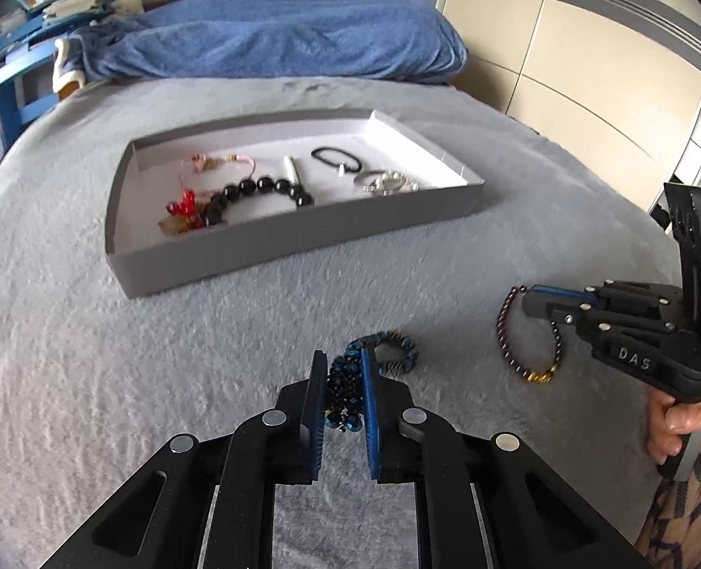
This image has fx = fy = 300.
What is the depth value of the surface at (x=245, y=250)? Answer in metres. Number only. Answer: 0.166
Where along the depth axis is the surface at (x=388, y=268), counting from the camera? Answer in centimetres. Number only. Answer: 19.8
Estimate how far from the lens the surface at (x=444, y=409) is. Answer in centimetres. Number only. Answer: 13.6
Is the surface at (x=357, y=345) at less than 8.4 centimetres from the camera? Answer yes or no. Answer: No.
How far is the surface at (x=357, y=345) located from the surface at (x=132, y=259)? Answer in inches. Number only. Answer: 4.8
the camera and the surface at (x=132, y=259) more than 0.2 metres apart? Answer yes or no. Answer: No.
